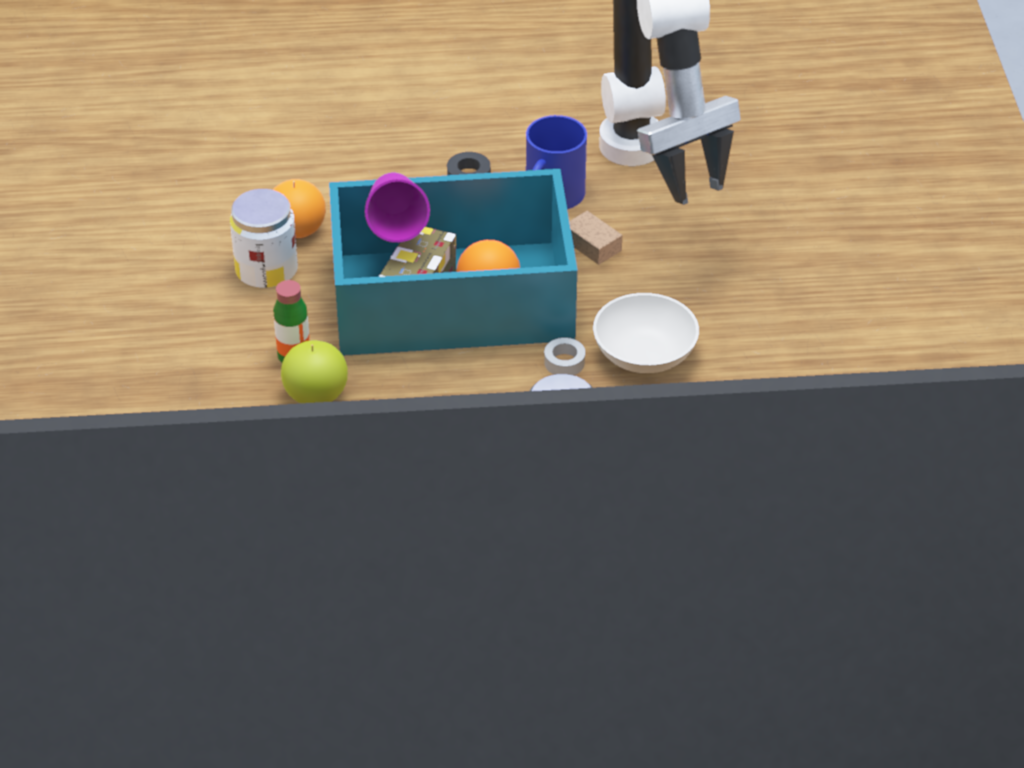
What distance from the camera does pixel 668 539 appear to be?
260.5 cm

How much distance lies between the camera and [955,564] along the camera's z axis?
2.674m

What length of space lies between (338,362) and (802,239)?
2.216ft

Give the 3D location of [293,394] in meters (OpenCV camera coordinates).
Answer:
(-0.267, 0.013, 2.883)

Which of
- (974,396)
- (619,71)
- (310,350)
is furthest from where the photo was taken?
(619,71)

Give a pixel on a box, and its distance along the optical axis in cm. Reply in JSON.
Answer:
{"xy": [595, 238], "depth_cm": 310.1}

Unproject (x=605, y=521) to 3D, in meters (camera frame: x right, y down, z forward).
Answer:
(0.102, 0.150, 2.576)

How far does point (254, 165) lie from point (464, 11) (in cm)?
46.3

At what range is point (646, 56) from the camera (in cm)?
316.7

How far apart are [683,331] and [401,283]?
0.367 metres

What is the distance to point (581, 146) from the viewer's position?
10.268 feet

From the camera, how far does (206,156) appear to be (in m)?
3.270

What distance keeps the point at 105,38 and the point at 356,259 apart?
633mm

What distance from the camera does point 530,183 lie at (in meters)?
3.059

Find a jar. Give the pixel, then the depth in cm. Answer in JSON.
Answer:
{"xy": [263, 238], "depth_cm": 300.8}

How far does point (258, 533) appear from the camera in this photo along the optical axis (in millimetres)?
2545

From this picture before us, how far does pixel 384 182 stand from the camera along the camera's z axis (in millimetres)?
2944

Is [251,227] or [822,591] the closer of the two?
[822,591]

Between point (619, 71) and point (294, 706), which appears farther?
point (619, 71)
